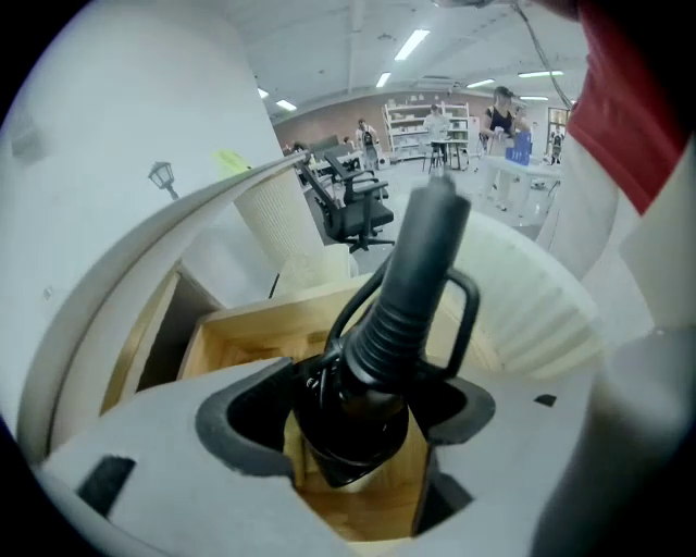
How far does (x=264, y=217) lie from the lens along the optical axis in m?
0.60

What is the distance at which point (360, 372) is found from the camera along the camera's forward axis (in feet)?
0.28

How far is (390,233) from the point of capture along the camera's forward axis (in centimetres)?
195.8

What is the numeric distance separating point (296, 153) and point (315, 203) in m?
0.93

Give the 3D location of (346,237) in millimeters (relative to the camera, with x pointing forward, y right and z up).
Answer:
(1473, -11, 363)

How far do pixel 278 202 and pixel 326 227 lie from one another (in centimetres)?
89.7

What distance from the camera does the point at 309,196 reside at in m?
1.36

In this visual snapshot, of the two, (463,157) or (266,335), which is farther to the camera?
(463,157)

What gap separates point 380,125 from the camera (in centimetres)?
397.0

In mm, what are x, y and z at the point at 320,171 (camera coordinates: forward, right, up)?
(2852, -531, 2070)

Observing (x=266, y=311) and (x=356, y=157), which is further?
(x=356, y=157)

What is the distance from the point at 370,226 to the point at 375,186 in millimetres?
384

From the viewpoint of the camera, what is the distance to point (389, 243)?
1.64m

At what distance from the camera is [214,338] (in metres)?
0.21

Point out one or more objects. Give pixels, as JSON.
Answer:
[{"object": "black dryer", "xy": [381, 358]}]

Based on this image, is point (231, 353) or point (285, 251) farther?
point (285, 251)

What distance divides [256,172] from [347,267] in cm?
38.3

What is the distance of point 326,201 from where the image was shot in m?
1.27
